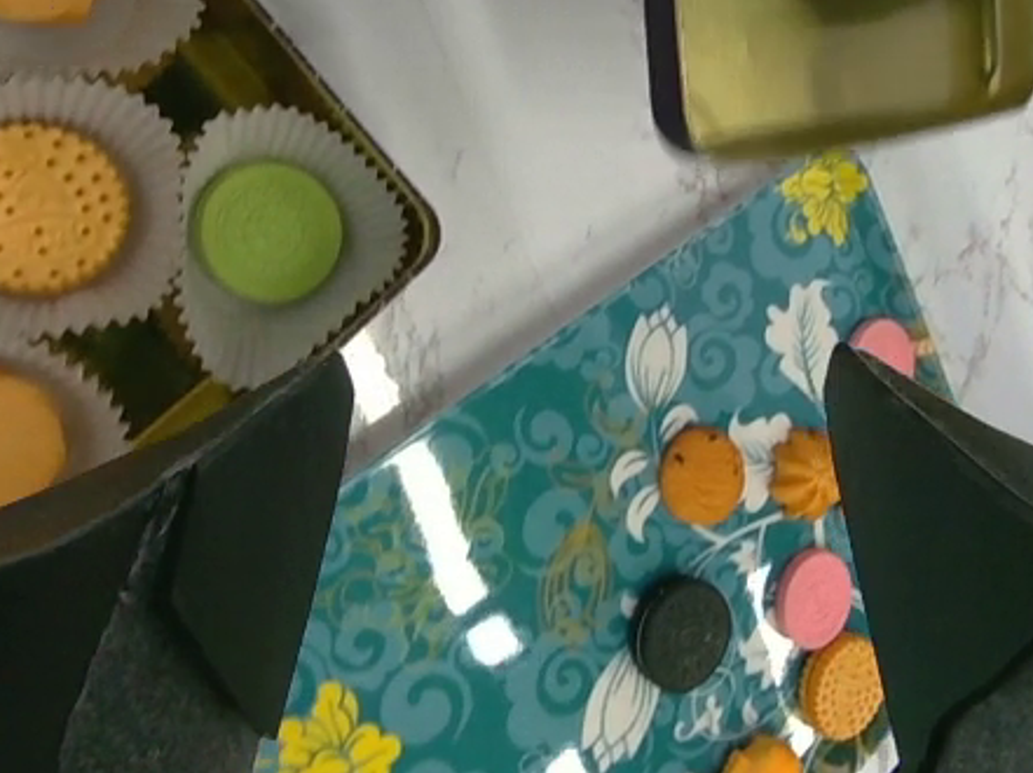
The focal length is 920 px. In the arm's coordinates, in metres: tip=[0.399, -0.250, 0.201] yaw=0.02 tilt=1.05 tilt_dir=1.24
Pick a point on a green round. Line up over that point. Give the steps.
Green round: pixel (268, 233)
Where the gripper would land: (306, 346)
Offset right in the image ≈ -0.016 m
Offset up in the image ≈ 0.036 m
Image right, in the arm's axes = (cos(yaw), sin(yaw)) = (cos(0.02), sin(0.02)) = (1.000, 0.020)
Image up, in the arm's axes = (-sin(yaw), cos(yaw)) = (-0.020, 1.000)
Move = offset right × image right + offset up × image up = -0.016 × (1.000, 0.020) + 0.036 × (-0.020, 1.000) = (-0.017, 0.036) m
Goal = tip + move = (0.399, -0.250) + (-0.017, 0.036) = (0.382, -0.214) m
Distance to move = √((-0.017)² + 0.036²) = 0.040 m
Lined up before the move (within 0.02 m)? 0.040 ≥ 0.02, so no
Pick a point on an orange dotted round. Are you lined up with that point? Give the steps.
Orange dotted round: pixel (26, 209)
Where the gripper would land: (306, 346)
Offset right in the image ≈ -0.082 m
Offset up in the image ≈ 0.040 m
Image right, in the arm's axes = (cos(yaw), sin(yaw)) = (cos(0.02), sin(0.02)) = (1.000, 0.020)
Image up, in the arm's axes = (-sin(yaw), cos(yaw)) = (-0.020, 1.000)
Move = offset right × image right + offset up × image up = -0.082 × (1.000, 0.020) + 0.040 × (-0.020, 1.000) = (-0.083, 0.038) m
Goal = tip + move = (0.399, -0.250) + (-0.083, 0.038) = (0.316, -0.212) m
Distance to move = √((-0.083)² + 0.038²) = 0.091 m
Lined up (within 0.02 m)? 0.091 ≥ 0.02, so no
